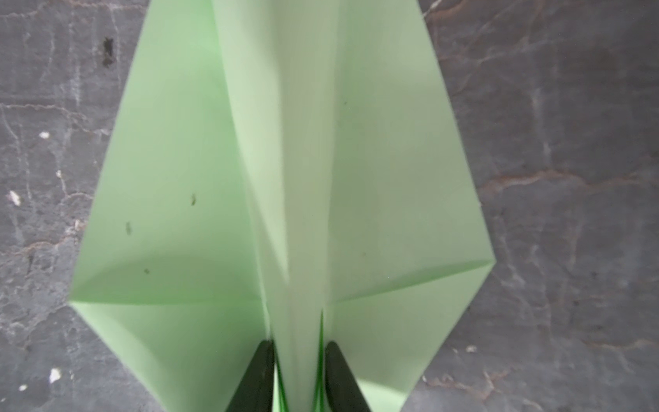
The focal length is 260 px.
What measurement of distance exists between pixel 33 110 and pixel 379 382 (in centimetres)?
15.6

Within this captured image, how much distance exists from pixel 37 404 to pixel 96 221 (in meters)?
0.082

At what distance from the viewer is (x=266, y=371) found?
76 mm

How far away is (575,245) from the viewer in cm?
9.7

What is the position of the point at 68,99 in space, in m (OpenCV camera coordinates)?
(-0.095, -0.036, 0.084)

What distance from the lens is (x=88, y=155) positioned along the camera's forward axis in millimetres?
86

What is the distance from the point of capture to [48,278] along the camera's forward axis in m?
0.091

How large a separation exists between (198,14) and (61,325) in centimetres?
12.3

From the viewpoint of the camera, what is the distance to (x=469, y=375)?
0.331 ft

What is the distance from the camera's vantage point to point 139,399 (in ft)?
0.320

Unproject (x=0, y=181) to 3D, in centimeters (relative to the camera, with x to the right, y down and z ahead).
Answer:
(-12.7, -0.9, 8.6)

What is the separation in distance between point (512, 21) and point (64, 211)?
0.167m

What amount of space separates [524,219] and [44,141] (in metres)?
0.173

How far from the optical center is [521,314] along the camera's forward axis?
9.9cm

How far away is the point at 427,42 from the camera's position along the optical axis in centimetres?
8.8

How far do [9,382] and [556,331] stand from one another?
0.214 meters

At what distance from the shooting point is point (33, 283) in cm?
9.1

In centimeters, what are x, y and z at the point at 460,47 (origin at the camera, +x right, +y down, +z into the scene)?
(4.1, -4.7, 8.8)
